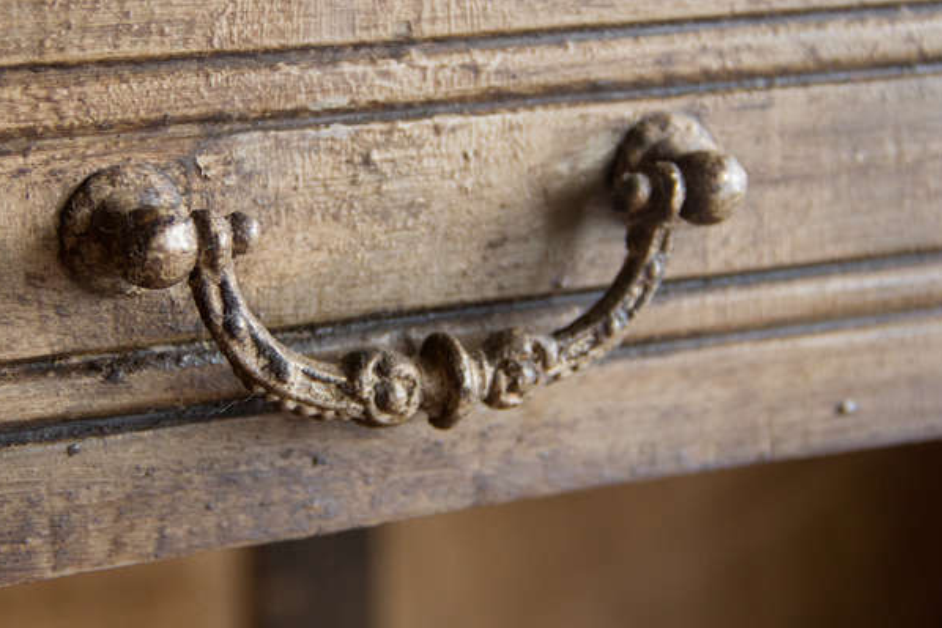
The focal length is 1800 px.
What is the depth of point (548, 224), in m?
0.284
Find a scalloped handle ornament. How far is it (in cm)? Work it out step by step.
Pixel: (378, 378)
Opposite edges: (81, 279), (738, 203)
Span in the image = sqrt((738 - 81)**2 + (279 - 203)**2) = 661 px
True span ~ 9.8 cm
Depth = focal length * true span / span in the image = 1800 * 9.8 / 661 = 26.7 cm
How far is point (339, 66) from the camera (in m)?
0.264
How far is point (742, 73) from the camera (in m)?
0.286
